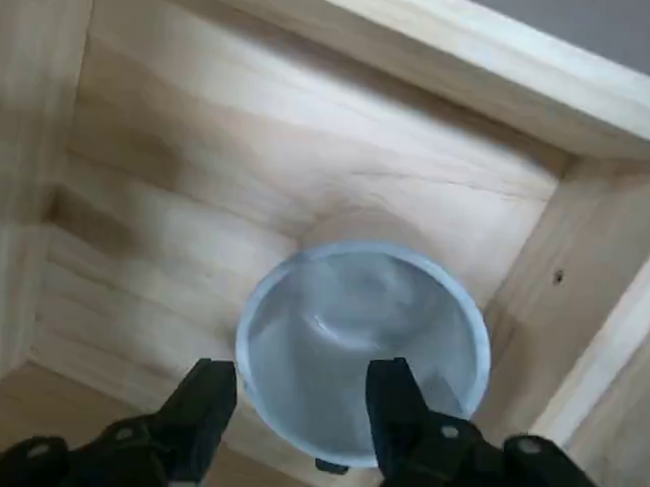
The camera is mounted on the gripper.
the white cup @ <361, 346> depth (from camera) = 22 cm
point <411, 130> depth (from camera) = 21 cm
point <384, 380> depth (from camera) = 13 cm
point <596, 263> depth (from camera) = 15 cm
